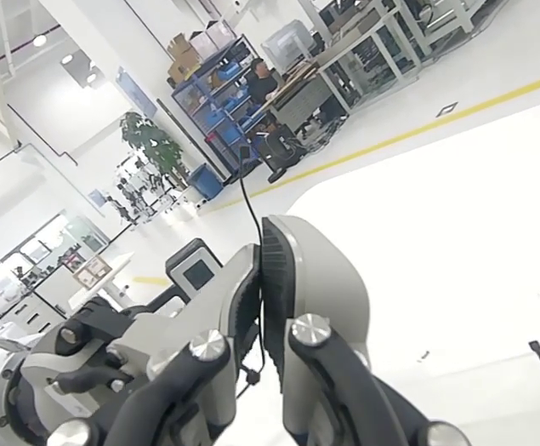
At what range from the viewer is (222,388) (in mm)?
83

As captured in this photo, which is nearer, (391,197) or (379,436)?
(379,436)

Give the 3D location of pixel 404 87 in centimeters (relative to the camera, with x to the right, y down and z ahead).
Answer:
(128.2, -128.8, 371.6)

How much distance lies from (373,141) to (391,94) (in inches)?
39.37

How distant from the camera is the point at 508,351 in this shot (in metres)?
0.255

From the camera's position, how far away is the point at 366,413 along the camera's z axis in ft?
0.227

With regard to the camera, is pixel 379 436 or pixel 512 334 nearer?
pixel 379 436

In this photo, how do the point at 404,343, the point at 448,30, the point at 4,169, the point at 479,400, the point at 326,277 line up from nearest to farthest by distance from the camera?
the point at 326,277 → the point at 479,400 → the point at 404,343 → the point at 448,30 → the point at 4,169

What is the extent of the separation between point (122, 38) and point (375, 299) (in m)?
5.036

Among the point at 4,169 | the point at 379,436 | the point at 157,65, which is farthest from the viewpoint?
the point at 4,169

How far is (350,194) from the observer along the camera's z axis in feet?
2.184

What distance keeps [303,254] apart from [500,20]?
4.110 metres

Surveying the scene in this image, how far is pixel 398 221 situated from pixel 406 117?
2844mm

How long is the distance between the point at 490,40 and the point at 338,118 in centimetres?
161.0

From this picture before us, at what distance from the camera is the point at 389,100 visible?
146.36 inches

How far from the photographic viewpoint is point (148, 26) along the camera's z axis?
462.3 cm

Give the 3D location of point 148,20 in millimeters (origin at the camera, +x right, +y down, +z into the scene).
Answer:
(-1476, -2429, 4622)

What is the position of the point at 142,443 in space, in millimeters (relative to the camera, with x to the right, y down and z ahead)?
(-23, 39, 64)

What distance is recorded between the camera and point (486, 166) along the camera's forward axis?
0.452 metres

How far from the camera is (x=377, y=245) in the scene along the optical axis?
47.6 cm

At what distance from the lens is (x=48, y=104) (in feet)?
20.579

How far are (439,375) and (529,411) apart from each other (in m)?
0.062

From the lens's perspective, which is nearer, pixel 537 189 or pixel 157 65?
pixel 537 189
